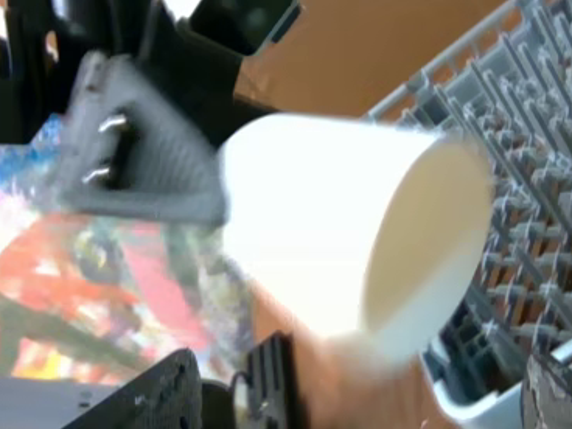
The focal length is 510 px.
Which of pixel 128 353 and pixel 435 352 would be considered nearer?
pixel 435 352

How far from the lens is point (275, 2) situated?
241 millimetres

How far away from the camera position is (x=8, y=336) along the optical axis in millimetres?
1123

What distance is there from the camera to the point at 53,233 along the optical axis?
1029 mm

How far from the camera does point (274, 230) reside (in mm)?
167

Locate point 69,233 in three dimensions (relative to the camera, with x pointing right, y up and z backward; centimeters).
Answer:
(-41.1, -3.7, -103.1)

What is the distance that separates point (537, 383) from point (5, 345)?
1243 mm

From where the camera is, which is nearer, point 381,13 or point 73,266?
point 381,13

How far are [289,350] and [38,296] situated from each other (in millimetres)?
655

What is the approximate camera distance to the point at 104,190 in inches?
8.36

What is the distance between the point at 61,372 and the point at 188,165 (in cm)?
114.2

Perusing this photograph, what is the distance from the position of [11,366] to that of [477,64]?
1.109 meters

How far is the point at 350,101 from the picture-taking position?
899 millimetres

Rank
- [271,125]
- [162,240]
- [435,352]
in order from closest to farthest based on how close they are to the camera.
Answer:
[271,125] < [435,352] < [162,240]

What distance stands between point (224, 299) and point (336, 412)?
60.9 cm

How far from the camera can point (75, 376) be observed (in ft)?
3.898

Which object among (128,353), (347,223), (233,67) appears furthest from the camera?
(128,353)

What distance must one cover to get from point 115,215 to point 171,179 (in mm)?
28

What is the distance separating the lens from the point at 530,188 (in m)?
0.516

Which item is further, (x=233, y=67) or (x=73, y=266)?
(x=73, y=266)

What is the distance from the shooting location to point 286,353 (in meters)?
0.655

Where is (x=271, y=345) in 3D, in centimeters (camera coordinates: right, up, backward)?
(-1.7, -17.3, -67.4)

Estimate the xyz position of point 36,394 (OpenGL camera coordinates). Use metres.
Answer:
(-0.191, -0.139, -0.419)
